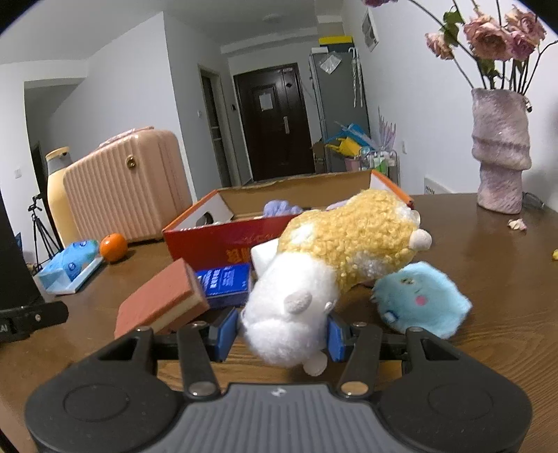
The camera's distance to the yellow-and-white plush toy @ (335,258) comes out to 0.136 m.
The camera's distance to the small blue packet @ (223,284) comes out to 0.272 m.
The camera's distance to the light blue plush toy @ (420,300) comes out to 0.179 m.
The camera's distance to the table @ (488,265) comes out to 0.248 m.
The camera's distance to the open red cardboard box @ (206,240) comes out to 0.329 m.
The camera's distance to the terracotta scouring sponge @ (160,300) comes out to 0.220 m.
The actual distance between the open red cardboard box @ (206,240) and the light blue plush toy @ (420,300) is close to 0.260 m.
